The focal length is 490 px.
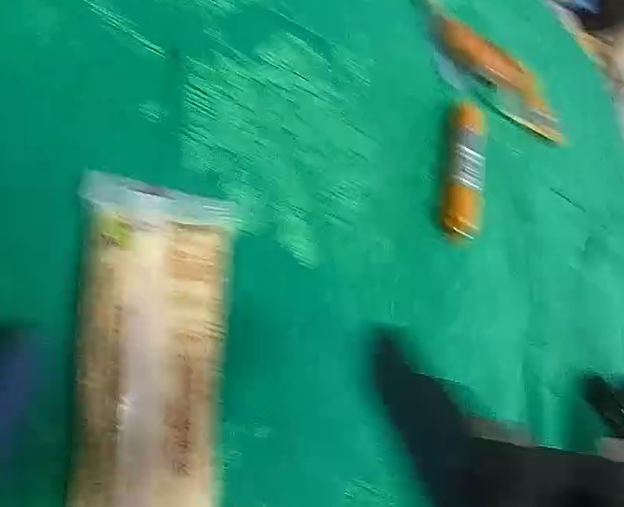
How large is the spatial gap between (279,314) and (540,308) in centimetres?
19.8

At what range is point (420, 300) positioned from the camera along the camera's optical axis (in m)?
0.215

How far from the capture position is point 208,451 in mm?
134

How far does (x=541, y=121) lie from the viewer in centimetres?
36.5

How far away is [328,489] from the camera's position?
16.1 centimetres

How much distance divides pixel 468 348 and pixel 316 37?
167 millimetres

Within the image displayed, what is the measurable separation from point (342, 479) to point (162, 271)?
0.100m

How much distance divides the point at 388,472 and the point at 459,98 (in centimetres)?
22.3

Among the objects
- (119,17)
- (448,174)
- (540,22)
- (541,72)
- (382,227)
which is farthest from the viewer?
(540,22)

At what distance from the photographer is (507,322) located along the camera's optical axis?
0.259 meters

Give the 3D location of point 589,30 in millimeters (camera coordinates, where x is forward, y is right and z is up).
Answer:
(1136, 822, 575)

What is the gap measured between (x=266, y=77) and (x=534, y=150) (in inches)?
9.80

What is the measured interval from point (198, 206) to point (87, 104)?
0.050 metres

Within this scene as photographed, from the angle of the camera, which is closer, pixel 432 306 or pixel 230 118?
pixel 230 118

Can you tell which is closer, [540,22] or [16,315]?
[16,315]

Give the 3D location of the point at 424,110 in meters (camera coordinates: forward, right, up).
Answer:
(0.265, 0.066, 0.077)

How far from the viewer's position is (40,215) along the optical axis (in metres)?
0.124

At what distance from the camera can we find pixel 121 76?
15.2cm

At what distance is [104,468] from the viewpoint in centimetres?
10.9

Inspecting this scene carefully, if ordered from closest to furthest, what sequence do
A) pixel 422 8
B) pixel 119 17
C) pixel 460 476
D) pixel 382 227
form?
pixel 460 476 → pixel 119 17 → pixel 382 227 → pixel 422 8

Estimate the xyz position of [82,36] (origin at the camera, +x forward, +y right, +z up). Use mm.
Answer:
(146, -78, 76)

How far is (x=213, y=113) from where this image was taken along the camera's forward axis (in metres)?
0.173
